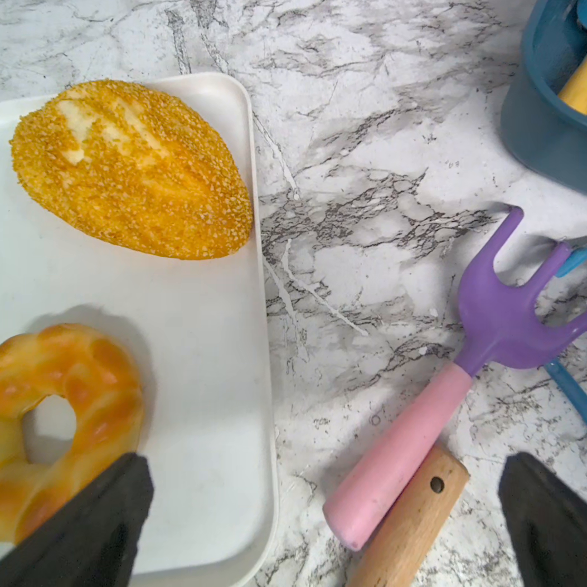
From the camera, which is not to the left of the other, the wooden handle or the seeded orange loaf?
The wooden handle.
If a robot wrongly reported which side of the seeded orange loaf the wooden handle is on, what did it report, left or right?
Left.
